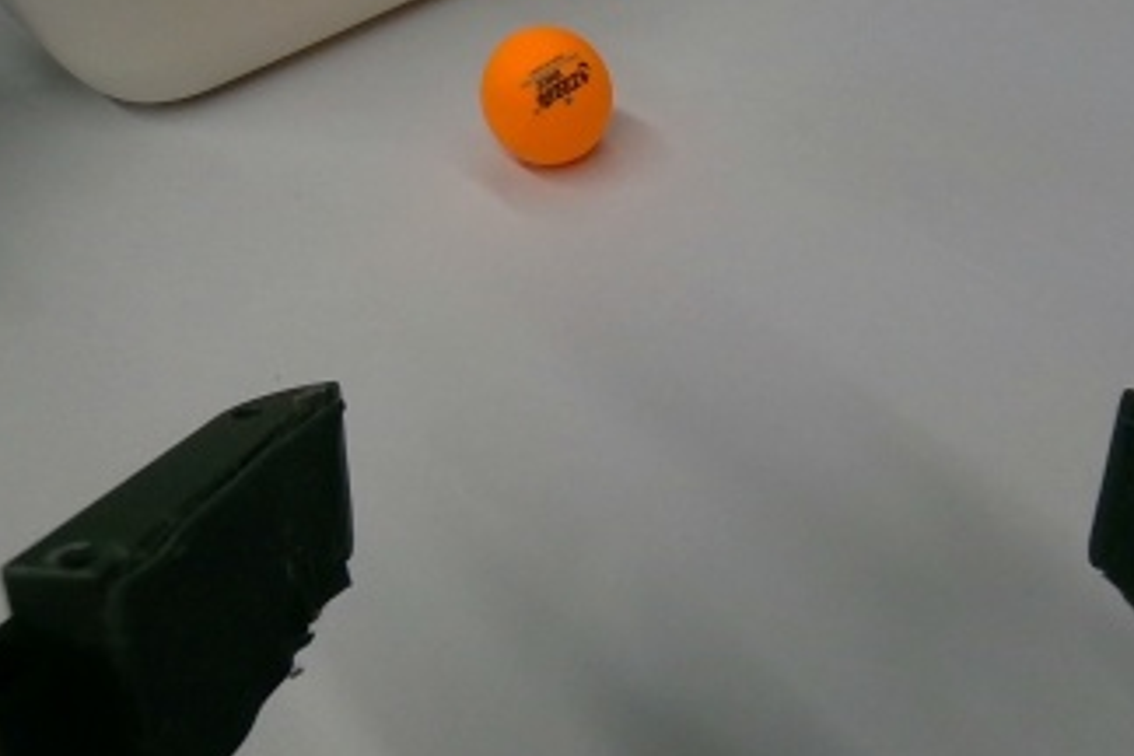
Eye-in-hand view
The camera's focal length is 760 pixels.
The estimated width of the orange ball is 3.8 cm.
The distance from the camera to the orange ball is 21.3 cm.
